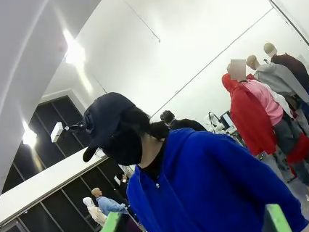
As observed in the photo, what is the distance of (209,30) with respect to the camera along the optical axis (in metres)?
4.460

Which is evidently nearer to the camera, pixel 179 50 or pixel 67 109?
pixel 179 50

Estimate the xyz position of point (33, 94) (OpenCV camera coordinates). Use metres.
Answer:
(-1.324, -0.250, 2.634)

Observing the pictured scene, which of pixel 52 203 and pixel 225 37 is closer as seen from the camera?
pixel 225 37

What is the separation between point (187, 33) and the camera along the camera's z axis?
4636mm

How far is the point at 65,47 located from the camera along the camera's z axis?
8.057 ft

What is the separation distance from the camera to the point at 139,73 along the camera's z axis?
17.385 feet

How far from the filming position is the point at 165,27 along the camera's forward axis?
4752 mm

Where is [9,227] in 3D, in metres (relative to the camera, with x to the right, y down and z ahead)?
(-3.685, 2.639, 5.354)

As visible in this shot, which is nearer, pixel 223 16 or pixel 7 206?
pixel 223 16

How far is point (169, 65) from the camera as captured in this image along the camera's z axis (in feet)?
16.422

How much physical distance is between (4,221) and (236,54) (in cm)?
608.4

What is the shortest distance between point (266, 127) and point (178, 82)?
299.7 centimetres

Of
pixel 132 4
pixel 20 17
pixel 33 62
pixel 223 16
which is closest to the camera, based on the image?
pixel 20 17

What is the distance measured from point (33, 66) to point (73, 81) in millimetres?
3841

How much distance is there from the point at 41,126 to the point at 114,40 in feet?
9.377

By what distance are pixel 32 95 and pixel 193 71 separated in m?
3.094

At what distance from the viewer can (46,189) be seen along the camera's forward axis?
6081mm

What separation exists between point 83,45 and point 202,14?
265.6 centimetres

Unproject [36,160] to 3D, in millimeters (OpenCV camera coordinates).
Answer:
(-3021, 1068, 6127)

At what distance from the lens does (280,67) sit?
2.995 m

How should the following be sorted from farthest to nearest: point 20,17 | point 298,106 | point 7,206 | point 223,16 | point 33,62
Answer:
point 7,206 → point 223,16 → point 298,106 → point 33,62 → point 20,17

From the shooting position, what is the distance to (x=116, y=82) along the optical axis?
558.4cm
